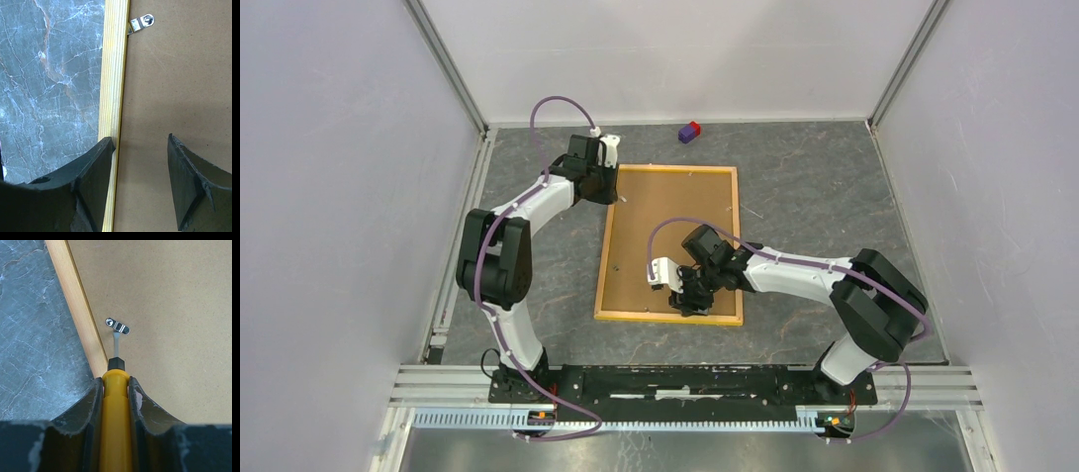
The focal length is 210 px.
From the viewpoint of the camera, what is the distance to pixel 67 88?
173 mm

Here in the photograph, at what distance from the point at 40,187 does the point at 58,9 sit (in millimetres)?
141

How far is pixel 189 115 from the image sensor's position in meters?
0.152

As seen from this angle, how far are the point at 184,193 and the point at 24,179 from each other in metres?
0.162

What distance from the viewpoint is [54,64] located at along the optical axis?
0.560ft

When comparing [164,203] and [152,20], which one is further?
[164,203]

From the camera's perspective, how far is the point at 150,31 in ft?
0.475

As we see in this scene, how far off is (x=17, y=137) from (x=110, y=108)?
0.092m

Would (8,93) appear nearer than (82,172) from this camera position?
No

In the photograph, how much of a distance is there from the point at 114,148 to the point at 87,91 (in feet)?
0.164

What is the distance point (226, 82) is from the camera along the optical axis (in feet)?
0.466

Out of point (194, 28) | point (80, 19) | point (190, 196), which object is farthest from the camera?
point (80, 19)

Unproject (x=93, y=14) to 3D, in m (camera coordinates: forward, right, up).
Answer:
(0.158, -0.017, 0.075)

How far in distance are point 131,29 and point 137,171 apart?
108mm

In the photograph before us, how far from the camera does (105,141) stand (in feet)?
0.429

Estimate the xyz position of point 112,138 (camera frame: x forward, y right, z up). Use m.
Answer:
(0.159, -0.002, -0.017)

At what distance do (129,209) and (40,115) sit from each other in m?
0.109

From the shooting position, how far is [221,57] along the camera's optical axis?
139mm

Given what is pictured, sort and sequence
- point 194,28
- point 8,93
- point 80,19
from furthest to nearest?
point 8,93
point 80,19
point 194,28

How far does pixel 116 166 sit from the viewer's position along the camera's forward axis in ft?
0.550

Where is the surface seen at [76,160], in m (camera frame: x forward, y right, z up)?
(0.100, -0.018, -0.021)

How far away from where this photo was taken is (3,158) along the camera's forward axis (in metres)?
0.197

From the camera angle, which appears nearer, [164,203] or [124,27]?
[124,27]
